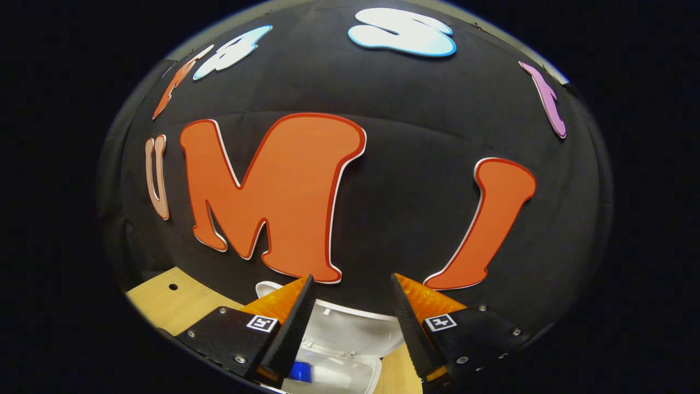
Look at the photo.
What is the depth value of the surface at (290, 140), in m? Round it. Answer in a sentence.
The range from the camera to the surface at (290, 140) is 0.20 m.
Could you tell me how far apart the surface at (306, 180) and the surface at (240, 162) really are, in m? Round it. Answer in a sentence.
The segment joining the surface at (306, 180) and the surface at (240, 162) has a length of 0.11 m.
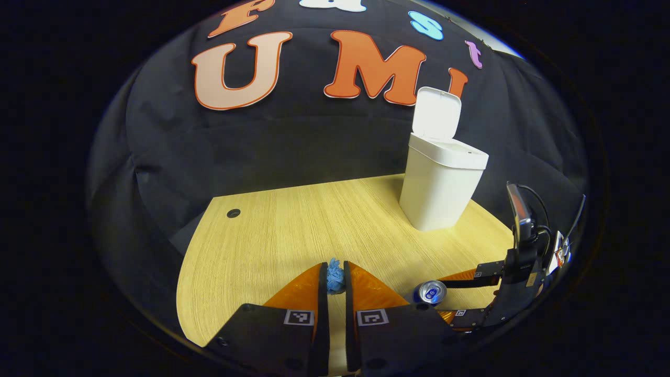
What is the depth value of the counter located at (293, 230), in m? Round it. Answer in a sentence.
The range from the camera to the counter located at (293, 230) is 0.47 m.
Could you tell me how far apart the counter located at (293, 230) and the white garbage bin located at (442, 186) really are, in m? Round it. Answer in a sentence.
The segment joining the counter located at (293, 230) and the white garbage bin located at (442, 186) has a length of 0.43 m.
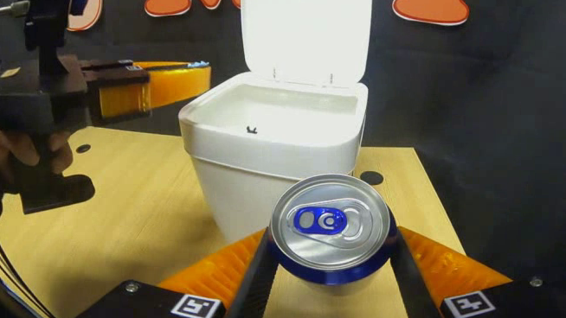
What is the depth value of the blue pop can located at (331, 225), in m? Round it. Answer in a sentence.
The range from the camera to the blue pop can located at (331, 225) is 0.13 m.
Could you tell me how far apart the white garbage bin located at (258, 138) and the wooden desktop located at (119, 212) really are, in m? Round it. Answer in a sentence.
The segment joining the white garbage bin located at (258, 138) and the wooden desktop located at (119, 212) has a length of 0.45 m.
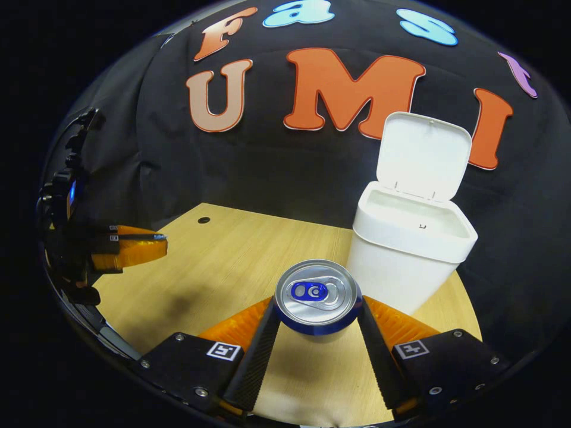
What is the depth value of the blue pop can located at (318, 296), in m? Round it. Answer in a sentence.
The range from the camera to the blue pop can located at (318, 296) is 0.12 m.
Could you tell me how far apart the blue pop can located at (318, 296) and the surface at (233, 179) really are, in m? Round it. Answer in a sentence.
The segment joining the blue pop can located at (318, 296) and the surface at (233, 179) has a length of 0.68 m.
